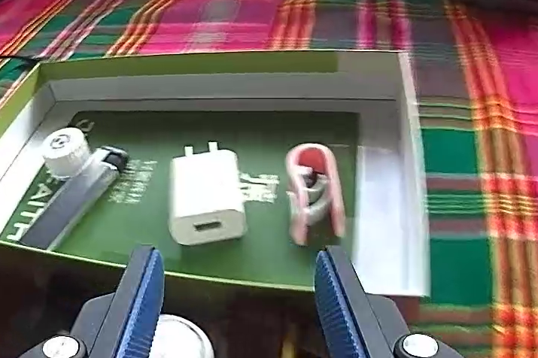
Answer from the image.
Question: When pixel columns are numbered from the right, which object has the smaller column index, the white charger plug or the pink clip?
Options: the pink clip | the white charger plug
Answer: the pink clip

Question: Which direction, right or left as seen by the camera, moves the white charger plug horizontally farther from the pink clip?
Options: left | right
Answer: left

